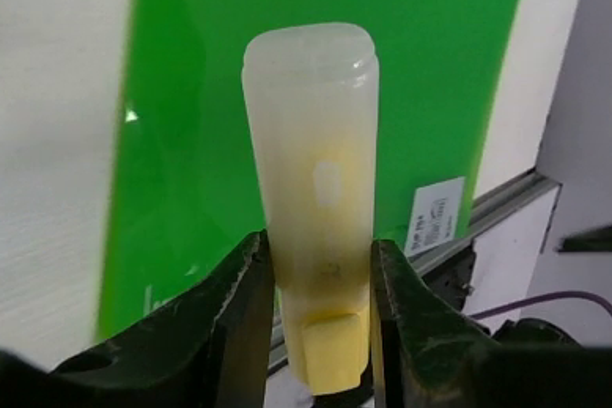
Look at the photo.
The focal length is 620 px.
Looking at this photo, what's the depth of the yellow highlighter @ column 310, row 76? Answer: 0.104 m
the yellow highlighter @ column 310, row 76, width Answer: 0.022 m
